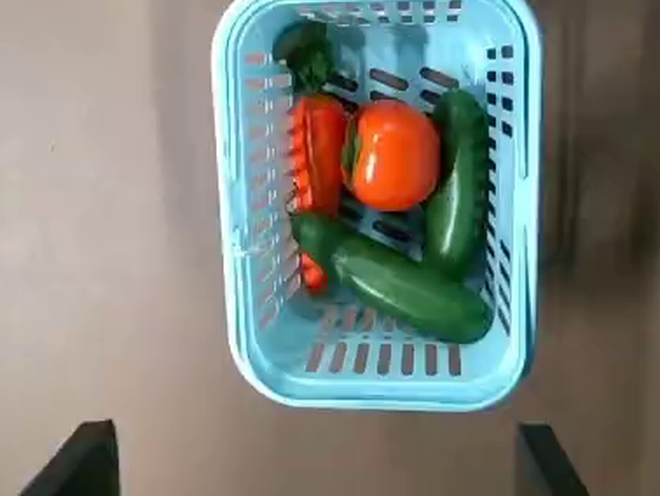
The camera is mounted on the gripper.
Please report the distance between the lens and point (x=489, y=290). Measure in cm. Reply in plain English.
Answer: Point (x=489, y=290) is at a depth of 52.1 centimeters.
Point (x=391, y=299) or point (x=152, y=486), farther from camera? Reply in plain English.
Answer: Given point (x=391, y=299) and point (x=152, y=486), the farther one from the lens is point (x=152, y=486).
Which lies at the greater depth: point (x=498, y=58) or point (x=156, y=231)? Reply in plain English.
Answer: Seen from the camera, of point (x=498, y=58) and point (x=156, y=231) the further one is point (x=156, y=231).
Point (x=391, y=299) from point (x=498, y=58), distance? Measure in cm. Reply in plain English.
Answer: A straight line from point (x=391, y=299) to point (x=498, y=58) would be 18.9 centimeters long.
